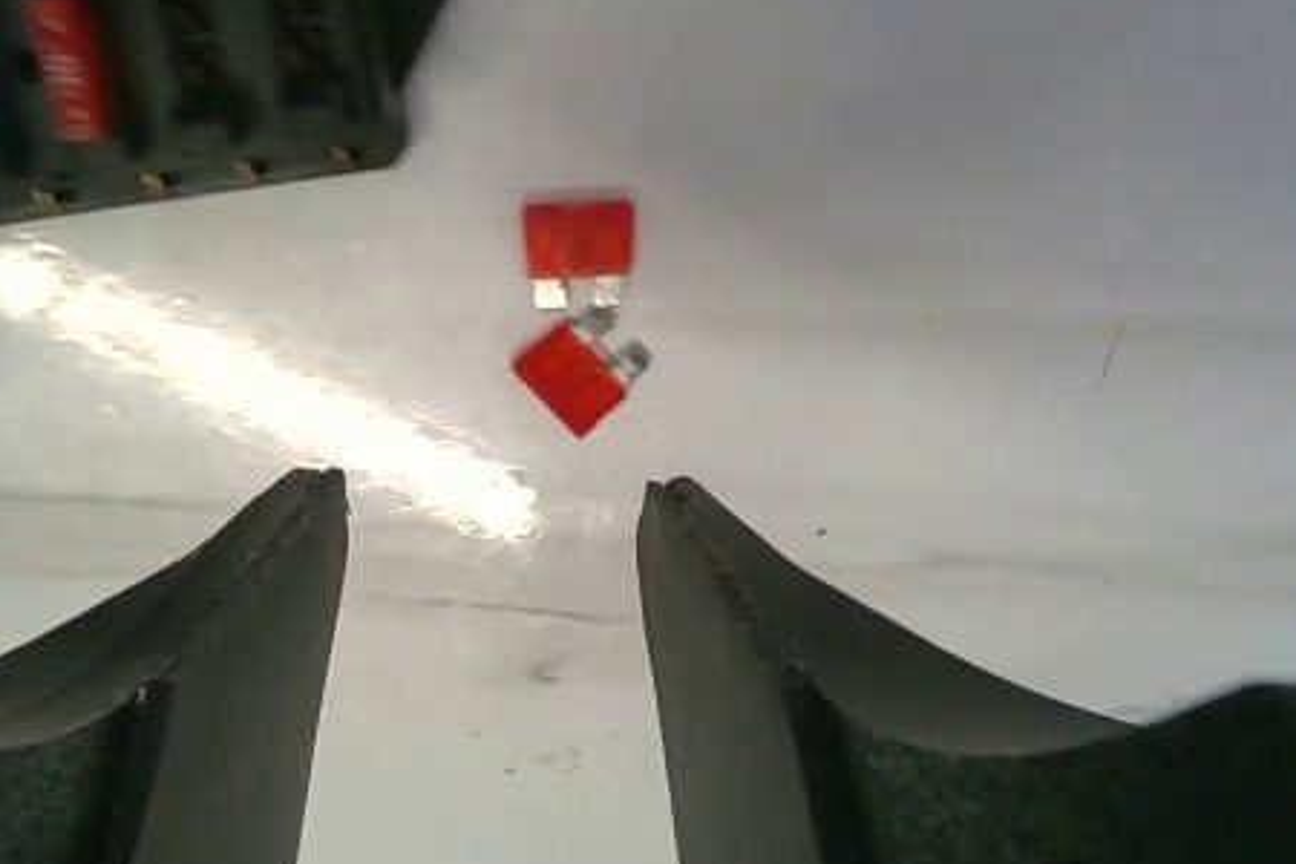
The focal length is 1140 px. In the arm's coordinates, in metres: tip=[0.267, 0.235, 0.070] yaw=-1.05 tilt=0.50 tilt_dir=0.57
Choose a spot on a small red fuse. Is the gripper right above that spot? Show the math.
Small red fuse: pixel (571, 367)
Going straight down, the gripper lands at: (490, 346)
Gap right in the picture: about 0.014 m
Gap up in the picture: about -0.003 m
Picture right, in the arm's axes = (cos(yaw), sin(yaw)) = (cos(-1.05), sin(-1.05)) = (0.498, -0.867)
Picture up, in the arm's axes = (-sin(yaw), cos(yaw)) = (0.867, 0.498)
Move = gap right * picture right + gap up * picture up = 0.014 * (0.498, -0.867) + (-0.003) * (0.867, 0.498) = (0.004, -0.014) m
Goal = tip + move = (0.267, 0.235) + (0.004, -0.014) = (0.271, 0.221) m
Length of the move = sqrt(0.004^2 + (-0.014)^2) = 0.015 m
Lined up (within 0.02 m)? 0.015 < 0.02, so yes
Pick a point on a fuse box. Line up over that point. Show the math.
Fuse box: pixel (200, 15)
Going straight down, the gripper lands at: (490, 346)
Gap right in the picture: about -0.038 m
Gap up in the picture: about 0.059 m
Picture right, in the arm's axes = (cos(yaw), sin(yaw)) = (cos(-1.05), sin(-1.05)) = (0.498, -0.867)
Picture up, in the arm's axes = (-sin(yaw), cos(yaw)) = (0.867, 0.498)
Move = gap right * picture right + gap up * picture up = -0.038 * (0.498, -0.867) + 0.059 * (0.867, 0.498) = (0.032, 0.062) m
Goal = tip + move = (0.267, 0.235) + (0.032, 0.062) = (0.299, 0.297) m
Length of the move = sqrt(0.032^2 + 0.062^2) = 0.070 m
Already lined up (within 0.02 m)? 0.070 >= 0.02, so no
